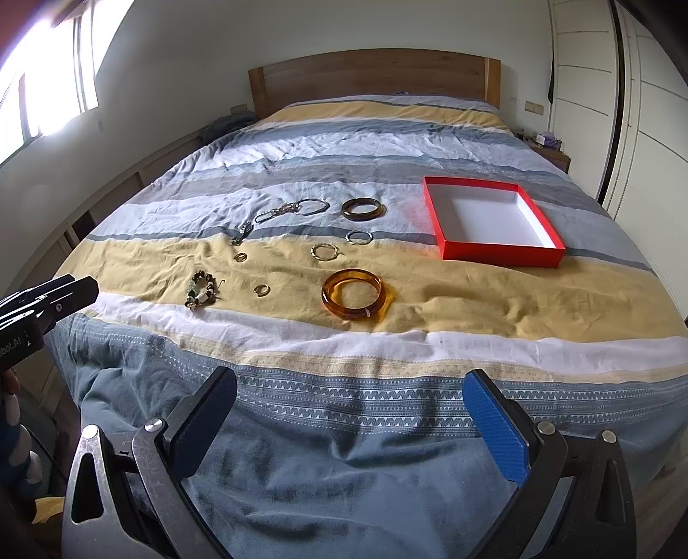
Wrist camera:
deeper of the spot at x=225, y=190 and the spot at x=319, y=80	The spot at x=319, y=80
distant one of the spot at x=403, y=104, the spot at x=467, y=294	The spot at x=403, y=104
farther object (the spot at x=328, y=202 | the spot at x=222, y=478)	The spot at x=328, y=202
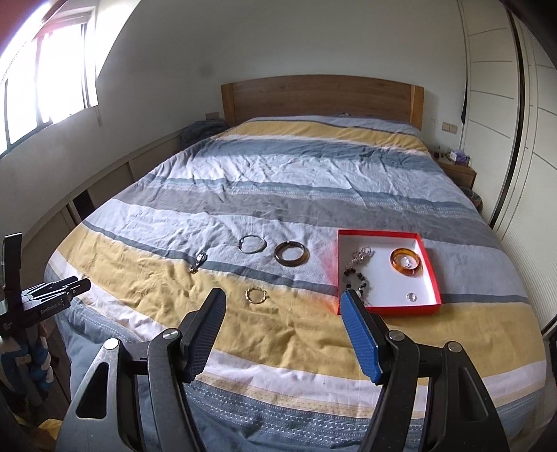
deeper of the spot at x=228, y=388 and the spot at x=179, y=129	The spot at x=179, y=129
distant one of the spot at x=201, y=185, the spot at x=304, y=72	The spot at x=304, y=72
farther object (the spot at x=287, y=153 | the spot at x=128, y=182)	The spot at x=128, y=182
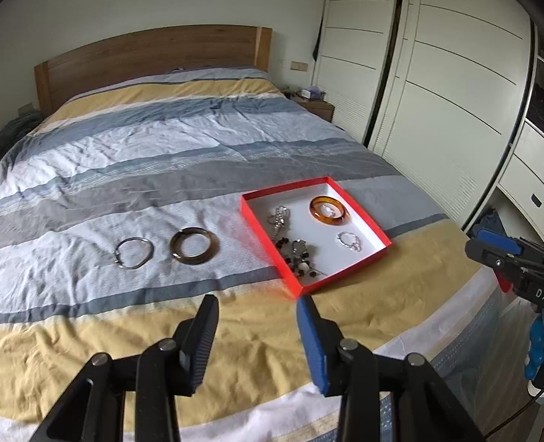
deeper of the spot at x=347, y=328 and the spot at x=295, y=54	The spot at x=295, y=54
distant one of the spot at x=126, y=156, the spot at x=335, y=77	The spot at x=335, y=77
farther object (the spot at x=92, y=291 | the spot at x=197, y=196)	The spot at x=197, y=196
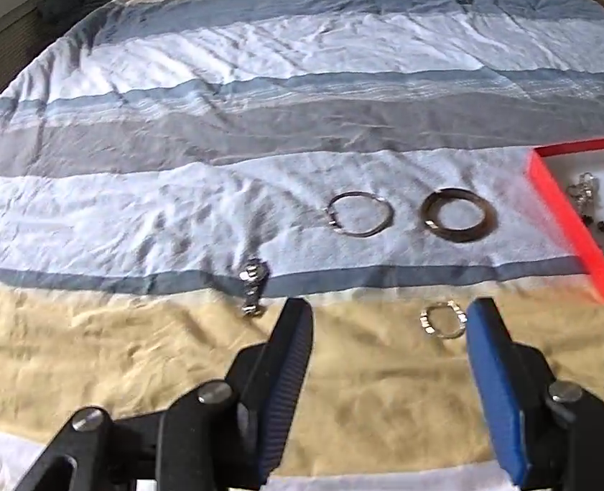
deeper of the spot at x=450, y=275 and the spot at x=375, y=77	The spot at x=375, y=77
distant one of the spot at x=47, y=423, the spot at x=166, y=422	The spot at x=47, y=423
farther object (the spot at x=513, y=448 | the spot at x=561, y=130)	The spot at x=561, y=130
